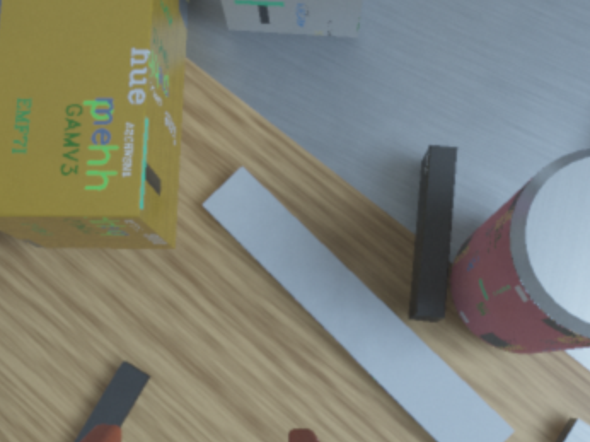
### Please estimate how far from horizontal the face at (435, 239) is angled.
0 deg

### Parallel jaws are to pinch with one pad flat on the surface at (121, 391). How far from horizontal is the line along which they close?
90 deg

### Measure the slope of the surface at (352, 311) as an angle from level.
0 deg

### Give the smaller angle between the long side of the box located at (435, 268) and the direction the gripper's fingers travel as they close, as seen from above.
84 deg

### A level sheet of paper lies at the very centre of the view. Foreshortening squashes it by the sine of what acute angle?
78 deg

